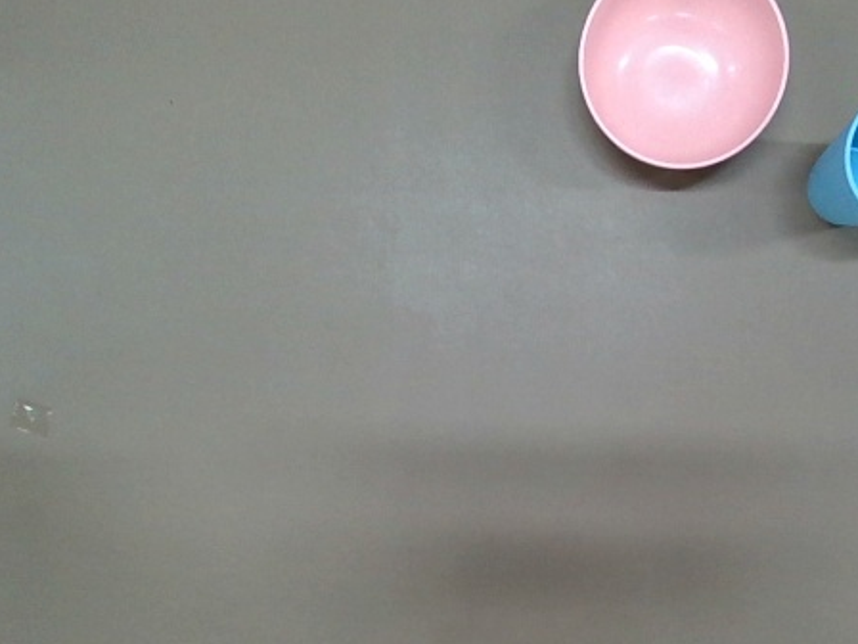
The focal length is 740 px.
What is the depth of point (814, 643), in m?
0.582
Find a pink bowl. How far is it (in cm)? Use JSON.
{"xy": [682, 48], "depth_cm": 51.1}
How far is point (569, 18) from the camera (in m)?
0.526
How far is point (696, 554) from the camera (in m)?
0.574
